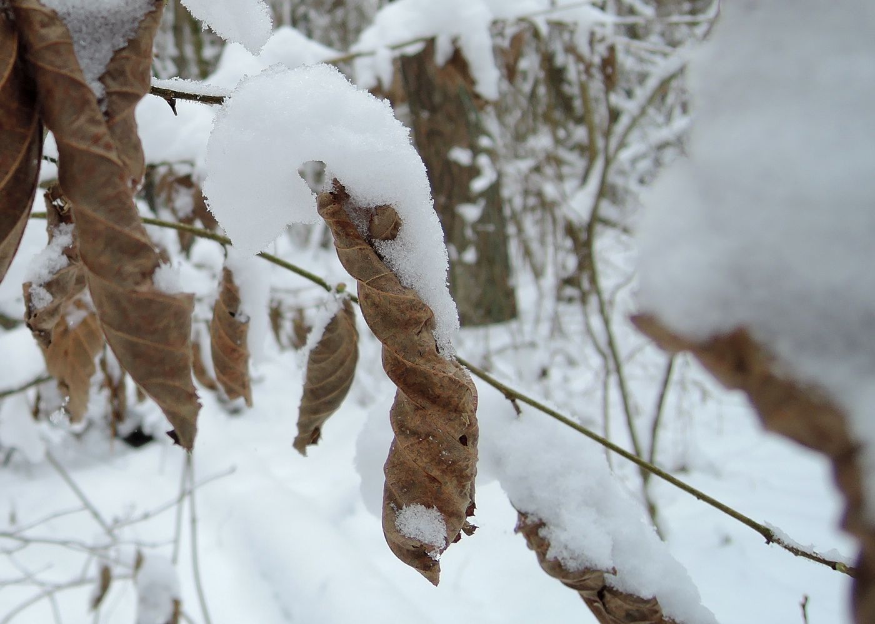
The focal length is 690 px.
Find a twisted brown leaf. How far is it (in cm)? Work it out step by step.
Position in the image: (417, 398)
Edges: (336, 185), (437, 580)
Span in the image = √((437 − 336)² + (580 − 185)²) = 408 px
Actual span ≈ 6.8 cm
Distance = focal length × actual span ÷ span in the image = 690 × 6.8 ÷ 408 = 11.5 cm
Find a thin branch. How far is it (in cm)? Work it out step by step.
Position in the image: (575, 427)
Edges: (37, 213), (851, 568)
Span in the image = √((851 − 37)² + (568 − 213)²) = 888 px
Actual span ≈ 20.9 cm
Distance = focal length × actual span ÷ span in the image = 690 × 20.9 ÷ 888 = 16.2 cm
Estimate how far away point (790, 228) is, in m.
0.063
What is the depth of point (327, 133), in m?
0.118
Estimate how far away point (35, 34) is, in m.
0.091
